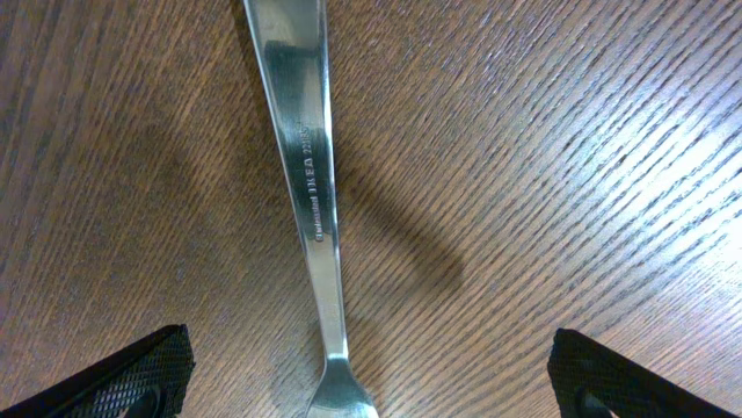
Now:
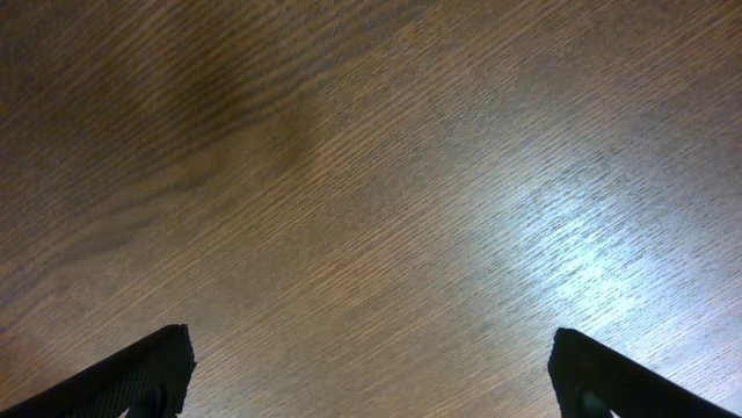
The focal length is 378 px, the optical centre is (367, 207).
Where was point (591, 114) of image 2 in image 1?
out of view
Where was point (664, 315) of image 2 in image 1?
out of view
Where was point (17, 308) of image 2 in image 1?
out of view
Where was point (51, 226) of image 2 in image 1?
out of view
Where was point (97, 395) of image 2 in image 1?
on the gripper
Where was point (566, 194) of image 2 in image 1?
out of view
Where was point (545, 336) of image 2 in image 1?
out of view
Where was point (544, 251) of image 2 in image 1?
out of view
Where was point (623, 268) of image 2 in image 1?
out of view
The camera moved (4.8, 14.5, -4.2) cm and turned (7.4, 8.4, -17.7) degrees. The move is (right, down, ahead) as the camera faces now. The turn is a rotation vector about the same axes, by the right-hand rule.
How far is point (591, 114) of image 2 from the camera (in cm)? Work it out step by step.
In image 1: out of view, so can't triangulate
Depth by eye: about 17.9 cm
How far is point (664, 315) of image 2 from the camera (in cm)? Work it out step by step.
In image 1: out of view, so can't triangulate
Depth by eye: about 21.0 cm
